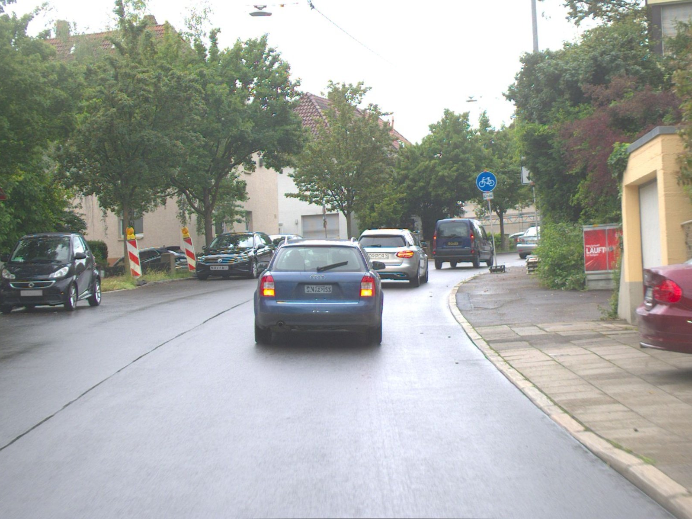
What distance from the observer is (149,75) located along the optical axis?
45.1 meters

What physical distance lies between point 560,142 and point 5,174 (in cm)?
1254

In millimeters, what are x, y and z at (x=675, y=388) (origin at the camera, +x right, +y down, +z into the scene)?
(3006, 1170, 13507)

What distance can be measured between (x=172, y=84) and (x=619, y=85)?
1442 centimetres

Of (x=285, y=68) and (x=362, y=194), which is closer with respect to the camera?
(x=285, y=68)

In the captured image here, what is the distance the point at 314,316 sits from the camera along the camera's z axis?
18.9 meters

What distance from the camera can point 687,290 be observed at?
13516mm

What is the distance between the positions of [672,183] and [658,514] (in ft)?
39.0

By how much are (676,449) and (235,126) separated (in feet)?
139

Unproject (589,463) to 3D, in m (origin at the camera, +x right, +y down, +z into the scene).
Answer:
(1.63, 1.36, 9.92)

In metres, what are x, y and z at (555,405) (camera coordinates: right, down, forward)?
(1.83, 1.27, 12.97)

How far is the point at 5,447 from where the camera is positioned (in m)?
10.7

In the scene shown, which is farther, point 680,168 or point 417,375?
point 680,168

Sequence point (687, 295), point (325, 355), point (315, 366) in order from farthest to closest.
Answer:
1. point (325, 355)
2. point (315, 366)
3. point (687, 295)

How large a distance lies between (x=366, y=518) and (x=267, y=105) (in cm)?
4332

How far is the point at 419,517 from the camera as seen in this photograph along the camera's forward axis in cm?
816

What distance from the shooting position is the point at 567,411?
41.1ft

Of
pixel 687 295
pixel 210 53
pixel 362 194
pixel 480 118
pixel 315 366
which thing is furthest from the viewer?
pixel 480 118

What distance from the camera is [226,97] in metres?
49.4

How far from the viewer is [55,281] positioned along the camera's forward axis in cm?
2907

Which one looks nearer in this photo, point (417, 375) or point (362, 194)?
point (417, 375)

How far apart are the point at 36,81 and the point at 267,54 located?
2505cm

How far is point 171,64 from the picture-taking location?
2018 inches
